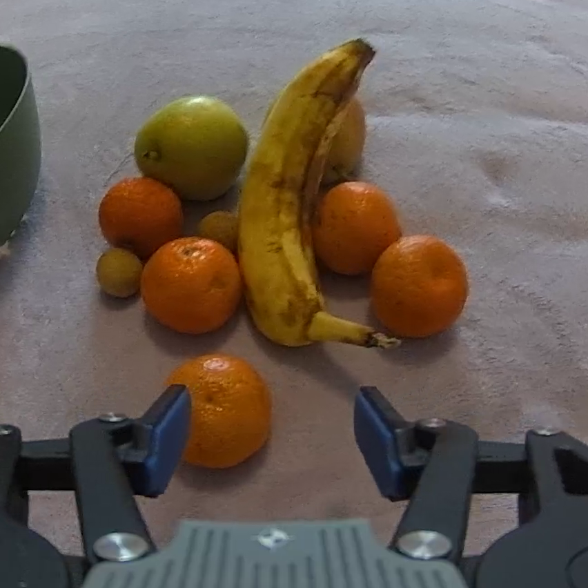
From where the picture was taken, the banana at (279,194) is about 24.9 centimeters away.
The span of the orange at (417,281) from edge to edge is 4.5 centimeters.
